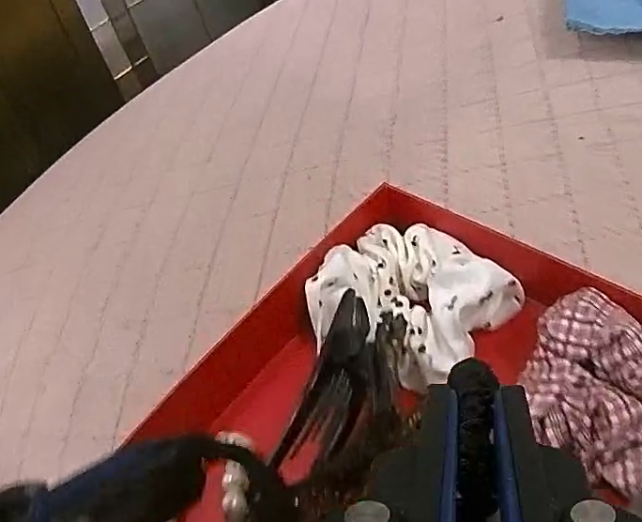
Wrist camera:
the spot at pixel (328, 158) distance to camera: 15 inches.
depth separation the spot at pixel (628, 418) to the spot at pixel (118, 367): 5 inches.
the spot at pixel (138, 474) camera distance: 6 inches.
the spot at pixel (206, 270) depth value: 13 inches.
